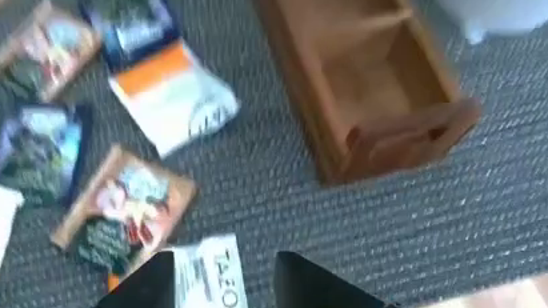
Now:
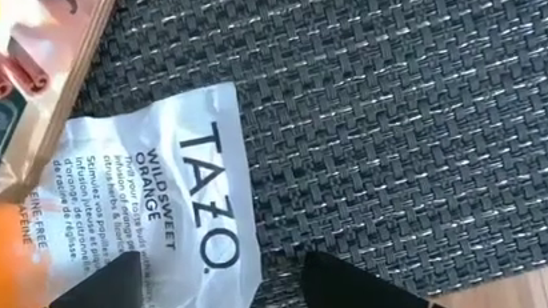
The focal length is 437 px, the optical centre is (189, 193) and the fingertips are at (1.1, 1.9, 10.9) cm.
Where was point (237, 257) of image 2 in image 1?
[237, 303]
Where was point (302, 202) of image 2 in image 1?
[265, 288]
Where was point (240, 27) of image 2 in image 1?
[240, 216]
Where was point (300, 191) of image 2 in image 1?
[264, 284]
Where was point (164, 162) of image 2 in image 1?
[205, 262]
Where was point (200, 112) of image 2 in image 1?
[220, 243]
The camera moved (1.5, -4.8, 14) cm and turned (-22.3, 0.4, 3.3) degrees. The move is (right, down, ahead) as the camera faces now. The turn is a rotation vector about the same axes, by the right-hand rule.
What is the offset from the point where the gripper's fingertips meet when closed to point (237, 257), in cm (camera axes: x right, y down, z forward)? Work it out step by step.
Match in image 1: (237, 303)
Lens distortion: small
Without the rotation = (237, 303) rotated by (22.3, -0.4, -3.3) degrees = (234, 128)
Parallax in y = 128 − 257 = -129 px
Pixels from centre = 128 − 193 = -65 px
Depth = (focal length × move down − pixels from centre × move ahead) ÷ parallax = (437 × (-4.8) − (-65) × 14) ÷ (-129) = (-2097.6 − (-910)) ÷ (-129) = -1187.6 ÷ (-129) = 9.2 cm
Right of the camera = (x − centre x) × depth ÷ focal length = (237 − 189) × 9.2 ÷ 437 = 1.0 cm
Down from the camera = (y − centre y) × depth ÷ focal length = (257 − 193) × 9.2 ÷ 437 = 1.3 cm
From the fingertips = (right, down, depth) − fingertips = (1.0, 1.3, 9.2) − (1.1, 1.9, 10.9) = (-0.1, -0.6, -1.7) cm
Would closing now pinch that exact spot? maybe
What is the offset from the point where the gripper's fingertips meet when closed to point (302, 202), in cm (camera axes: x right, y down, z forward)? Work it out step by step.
Match in image 1: (265, 288)
Lens distortion: small
Without the rotation = (265, 288) rotated by (22.3, -0.4, -3.3) degrees = (262, 111)
Parallax in y = 111 − 202 = -91 px
Pixels from centre = 111 − 193 = -82 px
Depth = (focal length × move down − pixels from centre × move ahead) ÷ parallax = (437 × (-4.8) − (-82) × 14) ÷ (-91) = (-2097.6 − (-1148)) ÷ (-91) = -949.6 ÷ (-91) = 10.4 cm
Right of the camera = (x − centre x) × depth ÷ focal length = (302 − 189) × 10.4 ÷ 437 = 2.7 cm
Down from the camera = (y − centre y) × depth ÷ focal length = (202 − 193) × 10.4 ÷ 437 = 0.2 cm
From the fingertips = (right, down, depth) − fingertips = (2.7, 0.2, 10.4) − (1.1, 1.9, 10.9) = (1.6, -1.7, -0.5) cm
Would closing now pinch that exact spot? maybe
